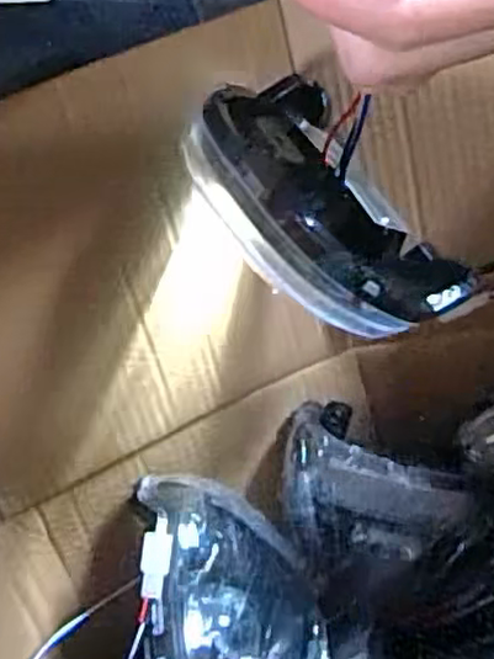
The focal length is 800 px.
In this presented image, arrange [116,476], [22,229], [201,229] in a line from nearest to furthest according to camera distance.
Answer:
[22,229], [201,229], [116,476]

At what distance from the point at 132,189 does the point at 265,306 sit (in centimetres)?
10.9

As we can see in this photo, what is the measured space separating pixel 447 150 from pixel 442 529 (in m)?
0.205

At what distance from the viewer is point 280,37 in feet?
1.269

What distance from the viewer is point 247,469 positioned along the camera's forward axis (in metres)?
0.498

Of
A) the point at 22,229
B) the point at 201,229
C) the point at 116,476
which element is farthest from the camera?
the point at 116,476

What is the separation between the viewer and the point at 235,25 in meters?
0.383

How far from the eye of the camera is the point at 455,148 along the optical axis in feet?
1.366

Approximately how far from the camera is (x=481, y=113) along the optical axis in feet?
1.315

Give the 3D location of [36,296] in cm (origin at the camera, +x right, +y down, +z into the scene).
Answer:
(-10.3, -1.6, 38.8)

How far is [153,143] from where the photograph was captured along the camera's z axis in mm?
387

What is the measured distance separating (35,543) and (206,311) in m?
0.162

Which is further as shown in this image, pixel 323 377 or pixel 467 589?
pixel 323 377

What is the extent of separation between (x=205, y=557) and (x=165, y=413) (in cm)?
8.4

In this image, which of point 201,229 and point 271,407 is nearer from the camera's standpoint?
point 201,229

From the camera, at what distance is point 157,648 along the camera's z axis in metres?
0.389

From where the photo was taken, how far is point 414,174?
1.405 ft

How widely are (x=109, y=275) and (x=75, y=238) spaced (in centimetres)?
2.8

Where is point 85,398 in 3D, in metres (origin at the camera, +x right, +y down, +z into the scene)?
(-0.086, 0.036, 0.427)

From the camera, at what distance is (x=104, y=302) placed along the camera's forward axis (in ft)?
1.340

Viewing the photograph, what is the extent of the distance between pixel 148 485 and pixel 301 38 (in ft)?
0.831

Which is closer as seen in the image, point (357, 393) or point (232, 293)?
point (232, 293)

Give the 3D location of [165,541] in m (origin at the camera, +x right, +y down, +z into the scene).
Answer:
(-0.041, 0.105, 0.412)
